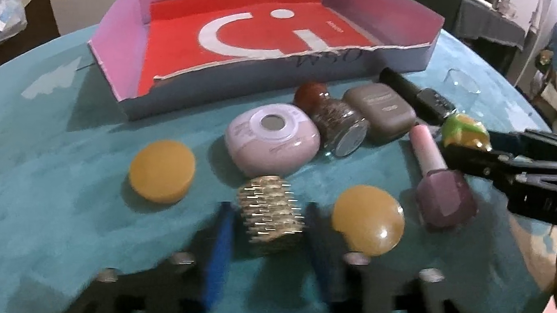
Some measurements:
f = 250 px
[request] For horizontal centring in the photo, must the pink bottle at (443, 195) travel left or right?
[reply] left
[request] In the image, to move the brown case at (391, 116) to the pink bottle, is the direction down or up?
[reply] down
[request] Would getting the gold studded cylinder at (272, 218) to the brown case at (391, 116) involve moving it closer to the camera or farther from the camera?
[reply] farther
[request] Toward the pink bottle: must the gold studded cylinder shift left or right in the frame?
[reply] right
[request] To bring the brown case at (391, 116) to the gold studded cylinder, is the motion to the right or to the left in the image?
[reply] left
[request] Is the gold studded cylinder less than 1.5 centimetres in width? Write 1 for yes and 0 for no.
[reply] 0
